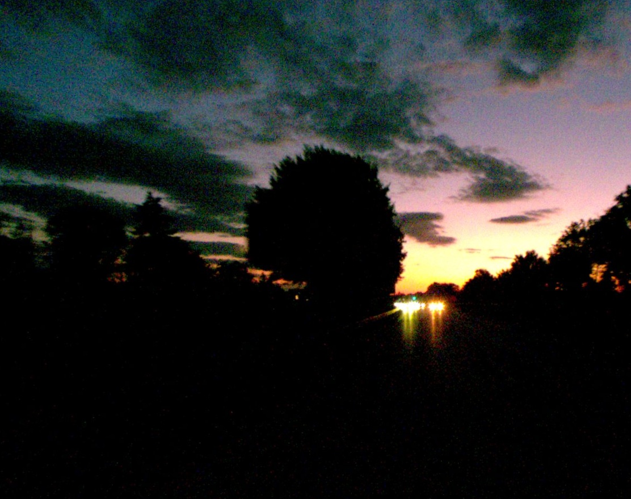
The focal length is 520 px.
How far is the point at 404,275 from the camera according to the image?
6602 cm

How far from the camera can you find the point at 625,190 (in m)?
46.7

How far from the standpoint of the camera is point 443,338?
2047 centimetres

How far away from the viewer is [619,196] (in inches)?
1845

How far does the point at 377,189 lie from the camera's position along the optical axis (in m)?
36.7

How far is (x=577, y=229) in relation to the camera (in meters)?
58.6

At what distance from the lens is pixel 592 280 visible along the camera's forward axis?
2160 inches

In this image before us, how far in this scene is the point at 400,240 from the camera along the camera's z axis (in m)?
52.6
